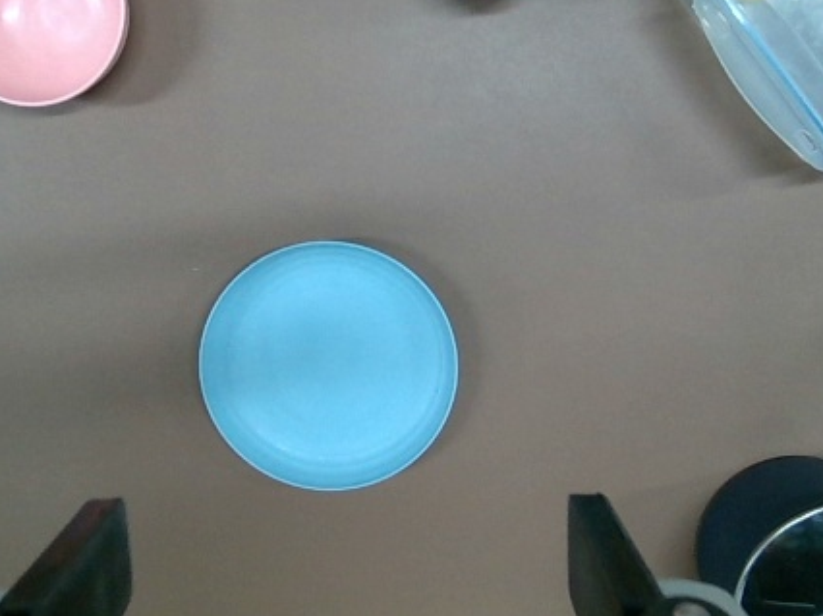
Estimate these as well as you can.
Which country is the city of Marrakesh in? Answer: Marrakesh is in Morocco.
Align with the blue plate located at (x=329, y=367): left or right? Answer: Left
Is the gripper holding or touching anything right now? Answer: No, nothing between its fingers.
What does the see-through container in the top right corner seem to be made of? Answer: Clear glass or plastic.
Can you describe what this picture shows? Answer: A brown-grey surface seen from above holds a round blue plate, with part of a pink dish, a clear container and some dark round items at the edges, and two dark gripper fingers at the bottom.
